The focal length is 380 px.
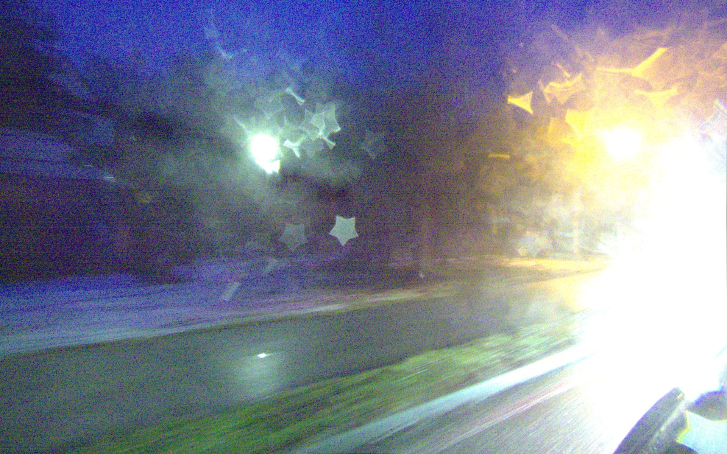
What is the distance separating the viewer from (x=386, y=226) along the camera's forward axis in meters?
18.6

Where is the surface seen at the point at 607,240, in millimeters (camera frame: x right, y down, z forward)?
(17950, 1216, 27050)

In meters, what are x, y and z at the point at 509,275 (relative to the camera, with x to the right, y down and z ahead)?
(4.20, 1.42, 10.45)

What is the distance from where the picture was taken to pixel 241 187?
2000 centimetres

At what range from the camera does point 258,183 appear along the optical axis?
66.0 feet

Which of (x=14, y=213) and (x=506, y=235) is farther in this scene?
(x=506, y=235)

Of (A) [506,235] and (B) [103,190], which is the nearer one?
(B) [103,190]

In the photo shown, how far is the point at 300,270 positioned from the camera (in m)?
13.5

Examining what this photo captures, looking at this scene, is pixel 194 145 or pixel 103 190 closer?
pixel 103 190

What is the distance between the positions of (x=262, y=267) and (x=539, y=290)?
10081 millimetres

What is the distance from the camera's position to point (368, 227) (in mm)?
18104

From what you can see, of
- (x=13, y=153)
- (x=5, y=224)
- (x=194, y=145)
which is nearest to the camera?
(x=5, y=224)

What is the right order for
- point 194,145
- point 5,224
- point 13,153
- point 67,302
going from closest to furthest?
1. point 67,302
2. point 5,224
3. point 13,153
4. point 194,145

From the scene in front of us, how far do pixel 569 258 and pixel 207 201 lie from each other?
17586 millimetres

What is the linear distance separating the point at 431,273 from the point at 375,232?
6.67 m

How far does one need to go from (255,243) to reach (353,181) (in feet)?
23.2

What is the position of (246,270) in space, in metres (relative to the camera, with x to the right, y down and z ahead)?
(-4.21, 1.72, 14.10)

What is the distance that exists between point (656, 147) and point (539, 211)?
8.14 meters

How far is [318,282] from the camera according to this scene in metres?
10.2

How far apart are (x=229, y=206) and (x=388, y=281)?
37.0 ft

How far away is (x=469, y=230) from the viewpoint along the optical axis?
19798 millimetres

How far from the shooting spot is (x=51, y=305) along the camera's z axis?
7.68 meters

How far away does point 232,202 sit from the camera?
18.3 m
